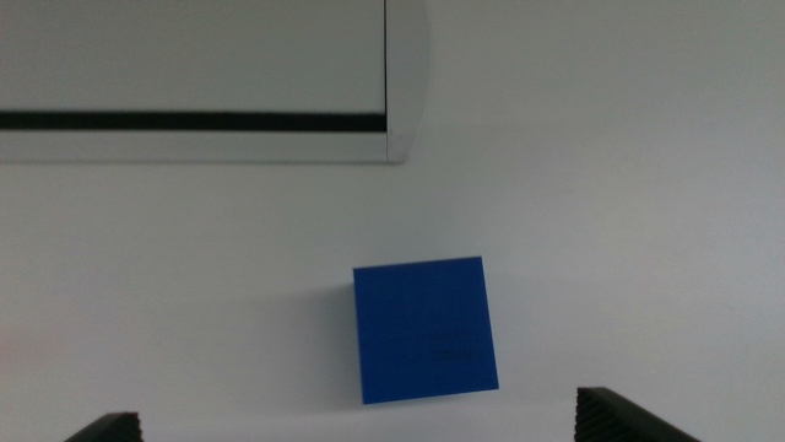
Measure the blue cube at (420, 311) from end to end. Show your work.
True span ≈ 4.6 cm
Edge pixels: (415, 263), (431, 396)
Apparent span = √((431 − 415)² + (396 − 263)²) = 134 px
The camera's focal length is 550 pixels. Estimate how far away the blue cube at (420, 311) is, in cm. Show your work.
Distance = focal length × true span ÷ apparent span = 550 × 4.6 ÷ 134 = 18.9 cm
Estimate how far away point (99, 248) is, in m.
0.256
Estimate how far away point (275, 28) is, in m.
0.268
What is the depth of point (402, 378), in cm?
19.4
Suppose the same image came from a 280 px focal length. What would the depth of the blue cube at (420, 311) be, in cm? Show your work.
Distance = focal length × true span ÷ apparent span = 280 × 4.6 ÷ 134 = 9.6 cm
